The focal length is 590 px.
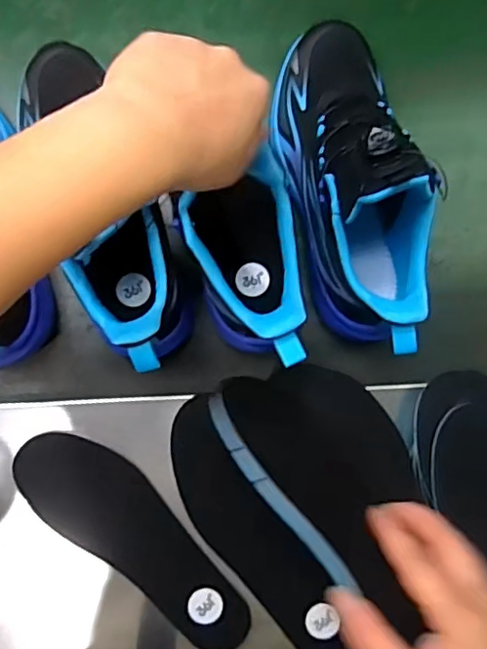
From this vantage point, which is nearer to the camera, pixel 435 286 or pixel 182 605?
pixel 182 605

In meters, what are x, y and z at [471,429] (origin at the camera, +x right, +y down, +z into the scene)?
(0.177, 0.081, 0.456)

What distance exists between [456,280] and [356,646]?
0.33 metres

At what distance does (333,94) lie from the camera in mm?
450

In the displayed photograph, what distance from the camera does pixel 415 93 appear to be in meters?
0.51

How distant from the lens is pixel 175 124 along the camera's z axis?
0.25m

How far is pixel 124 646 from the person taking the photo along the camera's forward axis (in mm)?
482

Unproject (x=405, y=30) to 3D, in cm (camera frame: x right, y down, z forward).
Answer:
(14.0, -25.4, 50.8)

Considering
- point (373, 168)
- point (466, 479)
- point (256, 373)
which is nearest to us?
point (373, 168)

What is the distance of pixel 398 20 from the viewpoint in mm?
508

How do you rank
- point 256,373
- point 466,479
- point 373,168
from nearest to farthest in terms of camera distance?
point 373,168
point 466,479
point 256,373

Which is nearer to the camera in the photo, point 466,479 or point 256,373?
point 466,479

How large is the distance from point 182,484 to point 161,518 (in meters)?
0.04

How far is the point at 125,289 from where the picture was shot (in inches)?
18.20

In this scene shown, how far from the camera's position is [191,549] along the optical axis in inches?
18.60

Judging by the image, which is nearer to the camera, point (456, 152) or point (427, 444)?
point (427, 444)

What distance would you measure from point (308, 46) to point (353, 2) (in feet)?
0.27

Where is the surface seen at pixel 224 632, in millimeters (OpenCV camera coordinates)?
(-15, 244, 466)

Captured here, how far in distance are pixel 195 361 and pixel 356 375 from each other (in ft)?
0.46

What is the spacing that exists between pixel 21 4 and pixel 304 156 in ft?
0.91

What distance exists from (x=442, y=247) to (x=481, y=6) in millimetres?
210

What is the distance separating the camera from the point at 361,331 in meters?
0.48

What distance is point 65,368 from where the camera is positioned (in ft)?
1.62
